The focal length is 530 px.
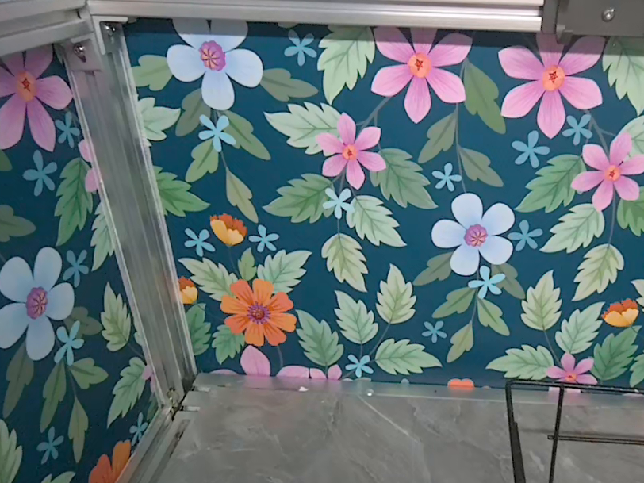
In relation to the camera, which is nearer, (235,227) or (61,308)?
(61,308)

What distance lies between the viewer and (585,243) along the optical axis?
51.2 cm

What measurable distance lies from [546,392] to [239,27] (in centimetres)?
48.7

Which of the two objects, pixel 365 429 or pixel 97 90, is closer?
pixel 97 90

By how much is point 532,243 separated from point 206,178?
34.0 cm

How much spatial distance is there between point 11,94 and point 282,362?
1.178 ft

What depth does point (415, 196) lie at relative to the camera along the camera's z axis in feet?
1.751

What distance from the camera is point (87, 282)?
1.847 feet

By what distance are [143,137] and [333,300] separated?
9.59 inches

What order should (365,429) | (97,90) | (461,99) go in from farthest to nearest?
1. (365,429)
2. (97,90)
3. (461,99)

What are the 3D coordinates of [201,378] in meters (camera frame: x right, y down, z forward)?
(-0.133, 0.152, 0.673)

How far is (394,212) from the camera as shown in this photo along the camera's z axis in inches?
21.48

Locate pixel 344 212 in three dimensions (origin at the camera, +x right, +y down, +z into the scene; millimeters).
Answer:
(27, -27, 558)

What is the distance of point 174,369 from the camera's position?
2.177ft

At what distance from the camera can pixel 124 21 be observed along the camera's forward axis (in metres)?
0.505

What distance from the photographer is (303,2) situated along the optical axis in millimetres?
457

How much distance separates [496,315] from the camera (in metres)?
0.571

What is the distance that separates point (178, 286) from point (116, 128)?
176mm

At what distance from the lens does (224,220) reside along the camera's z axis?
0.592 meters

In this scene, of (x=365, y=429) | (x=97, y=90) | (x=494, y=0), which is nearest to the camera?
(x=494, y=0)

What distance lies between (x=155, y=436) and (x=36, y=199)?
0.259 metres

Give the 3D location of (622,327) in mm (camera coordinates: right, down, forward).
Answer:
(337, 91, 542)

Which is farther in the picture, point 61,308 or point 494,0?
point 61,308
